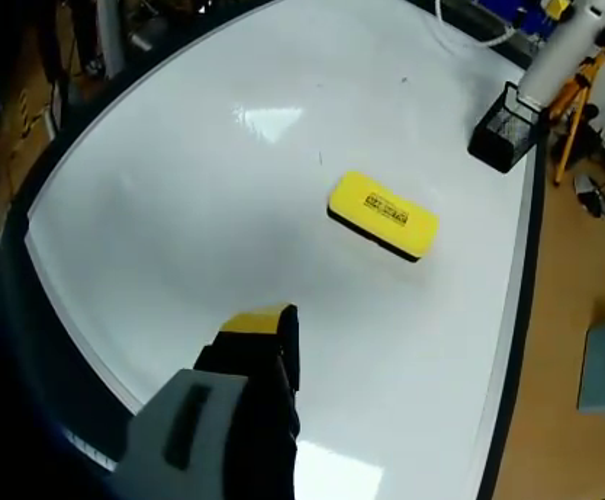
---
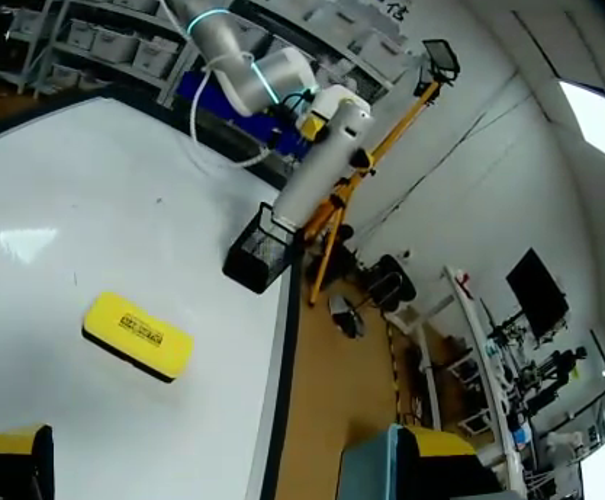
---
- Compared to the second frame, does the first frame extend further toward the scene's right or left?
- left
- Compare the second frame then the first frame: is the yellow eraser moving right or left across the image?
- right
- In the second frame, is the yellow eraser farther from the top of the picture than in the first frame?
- yes
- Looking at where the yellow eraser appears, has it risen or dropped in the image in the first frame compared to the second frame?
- risen
